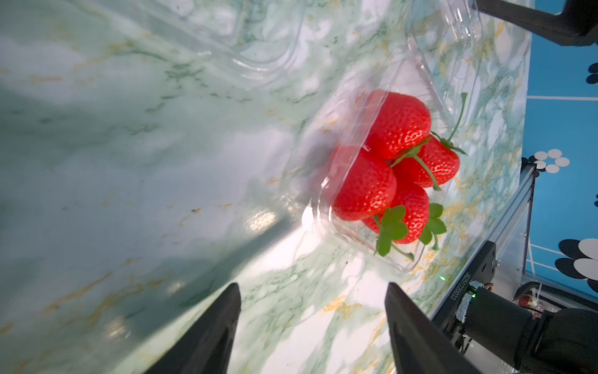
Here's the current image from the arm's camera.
Edge to edge, the strawberry seen at (401, 125) spans 2.9cm.
